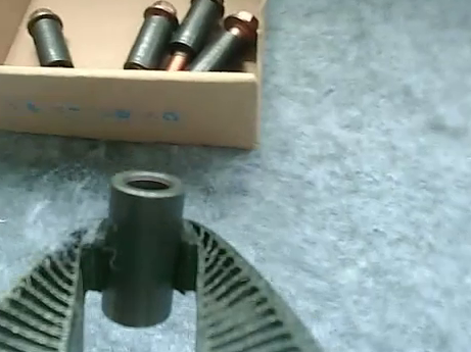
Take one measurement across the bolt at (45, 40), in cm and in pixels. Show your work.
Real size ~ 1.6 cm
Edges: (35, 43), (64, 35)
Size in pixels = sqrt((64 - 35)**2 + (43 - 35)**2) = 30 px
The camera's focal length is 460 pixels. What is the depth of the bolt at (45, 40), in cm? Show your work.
Depth = focal length * real size / size in pixels = 460 * 1.6 / 30 = 24.5 cm
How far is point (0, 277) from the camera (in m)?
0.207
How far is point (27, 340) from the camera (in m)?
0.082
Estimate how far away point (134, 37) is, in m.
0.270
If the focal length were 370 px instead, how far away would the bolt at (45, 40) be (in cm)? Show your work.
Depth = focal length * real size / size in pixels = 370 * 1.6 / 30 = 19.7 cm
